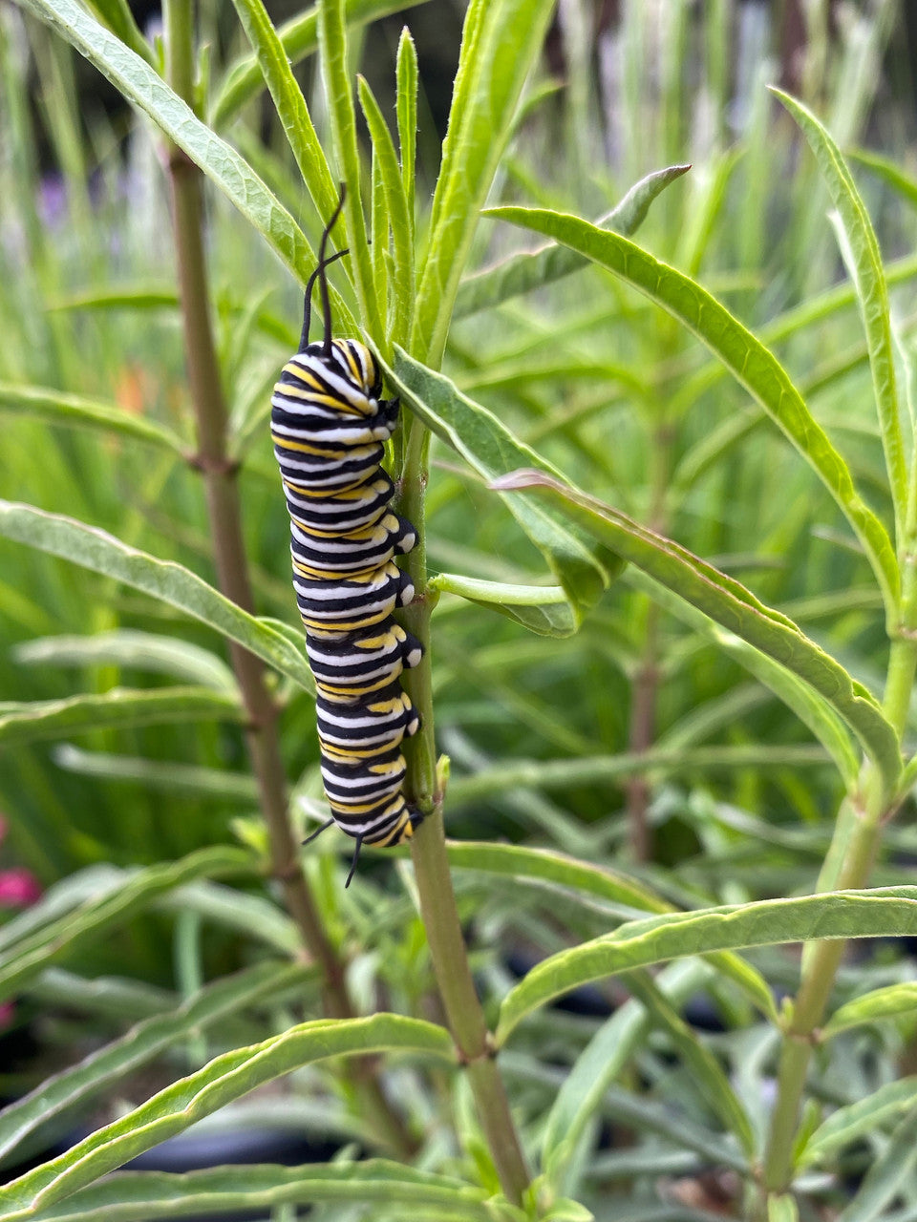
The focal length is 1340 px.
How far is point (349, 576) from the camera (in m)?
0.12
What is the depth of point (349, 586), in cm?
11.8
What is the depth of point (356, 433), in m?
0.11
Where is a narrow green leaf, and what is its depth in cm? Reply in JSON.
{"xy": [737, 362], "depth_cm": 10.7}
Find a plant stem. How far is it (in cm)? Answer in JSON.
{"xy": [435, 863], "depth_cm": 12.0}
